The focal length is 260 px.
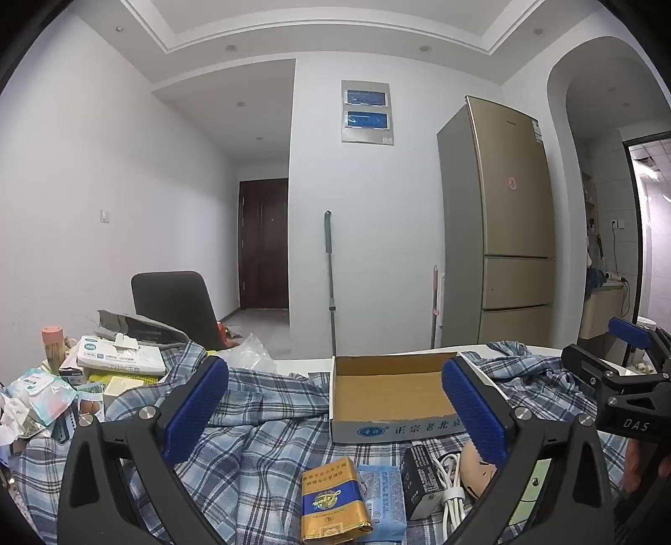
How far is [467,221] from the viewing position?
1170 mm

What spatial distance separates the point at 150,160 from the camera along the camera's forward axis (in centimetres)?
160.9

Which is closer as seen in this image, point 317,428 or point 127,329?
point 317,428

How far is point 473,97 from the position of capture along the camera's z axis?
2.985 feet

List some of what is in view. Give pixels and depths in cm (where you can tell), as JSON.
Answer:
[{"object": "blue packet", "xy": [383, 495], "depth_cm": 16.1}, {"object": "black box", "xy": [417, 478], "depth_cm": 16.6}, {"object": "gold packet", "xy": [331, 499], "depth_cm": 15.7}, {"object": "black chair", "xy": [171, 306], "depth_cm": 84.1}, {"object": "fridge", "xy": [503, 227], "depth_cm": 99.4}, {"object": "white cable", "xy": [451, 482]}]

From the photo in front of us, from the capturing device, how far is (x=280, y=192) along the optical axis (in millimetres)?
4042

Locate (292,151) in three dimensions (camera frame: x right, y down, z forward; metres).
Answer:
(-0.261, -0.806, 1.419)

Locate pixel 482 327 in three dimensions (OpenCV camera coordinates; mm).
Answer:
(693, 211, 1059)

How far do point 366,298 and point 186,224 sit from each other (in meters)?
2.133

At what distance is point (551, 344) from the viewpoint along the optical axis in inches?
43.90

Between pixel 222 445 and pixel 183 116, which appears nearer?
pixel 222 445

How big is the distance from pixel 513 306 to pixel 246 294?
13.014 ft

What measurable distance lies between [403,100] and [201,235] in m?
2.593

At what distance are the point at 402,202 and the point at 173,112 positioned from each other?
2362mm

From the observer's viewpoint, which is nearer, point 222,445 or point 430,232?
point 222,445

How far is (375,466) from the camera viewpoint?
202 mm

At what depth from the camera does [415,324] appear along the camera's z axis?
1544 millimetres

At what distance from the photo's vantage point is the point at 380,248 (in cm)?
149.5
